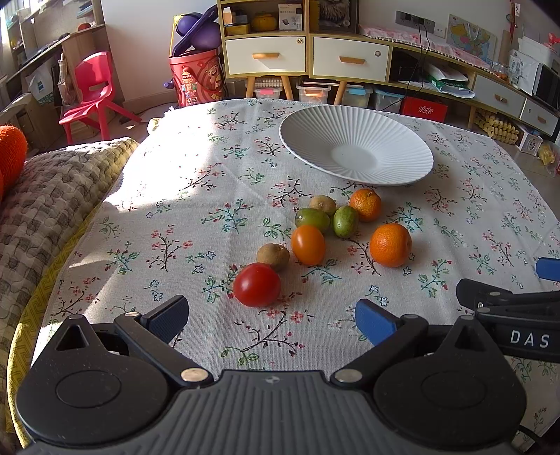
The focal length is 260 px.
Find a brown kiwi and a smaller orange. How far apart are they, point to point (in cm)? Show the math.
Brown kiwi: pixel (273, 257), depth: about 22.1 cm
Smaller orange: pixel (365, 204), depth: about 25.5 cm
Offset in the image plane: about 10.7 cm
Depth offset = 25.5 - 22.1 = 3.4 cm
Distance = sqrt(offset in the image plane^2 + depth offset^2) = sqrt(10.7^2 + 3.4^2) = 11.2 cm
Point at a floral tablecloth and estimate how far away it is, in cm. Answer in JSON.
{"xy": [196, 196], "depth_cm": 30.2}
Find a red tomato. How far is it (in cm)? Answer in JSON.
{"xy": [257, 284], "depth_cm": 19.7}
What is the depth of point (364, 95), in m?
1.134
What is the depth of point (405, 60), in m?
0.945
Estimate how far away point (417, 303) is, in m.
0.204
